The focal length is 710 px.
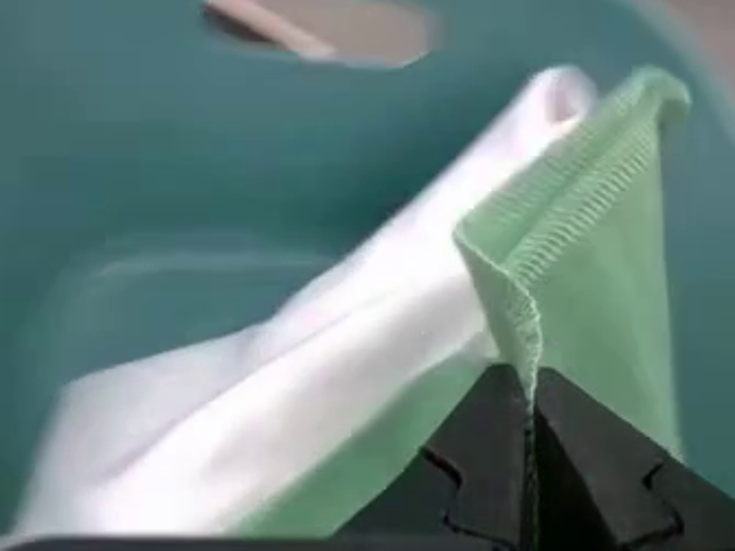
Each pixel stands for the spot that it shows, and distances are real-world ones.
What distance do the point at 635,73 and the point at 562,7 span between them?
0.089 ft

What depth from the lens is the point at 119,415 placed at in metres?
0.198

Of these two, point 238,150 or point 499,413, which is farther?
point 238,150

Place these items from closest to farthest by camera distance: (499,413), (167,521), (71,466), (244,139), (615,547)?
1. (615,547)
2. (499,413)
3. (167,521)
4. (71,466)
5. (244,139)

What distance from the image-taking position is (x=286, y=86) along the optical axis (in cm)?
20.0

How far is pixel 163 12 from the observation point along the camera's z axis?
0.177m

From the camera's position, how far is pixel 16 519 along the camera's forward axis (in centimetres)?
18.7

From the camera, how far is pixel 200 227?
23.0 centimetres

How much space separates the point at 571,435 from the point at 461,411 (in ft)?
0.047

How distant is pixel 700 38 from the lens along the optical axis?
199.8cm

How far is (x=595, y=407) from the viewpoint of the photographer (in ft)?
0.284

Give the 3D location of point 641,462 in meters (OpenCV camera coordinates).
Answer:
(0.028, 0.019, 0.071)

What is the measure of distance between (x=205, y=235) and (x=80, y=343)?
0.048m

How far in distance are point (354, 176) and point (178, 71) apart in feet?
0.198

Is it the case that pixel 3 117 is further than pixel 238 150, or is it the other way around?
pixel 238 150

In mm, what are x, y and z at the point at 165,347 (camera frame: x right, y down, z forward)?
(-58, 21, 219)

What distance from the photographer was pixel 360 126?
8.36 inches
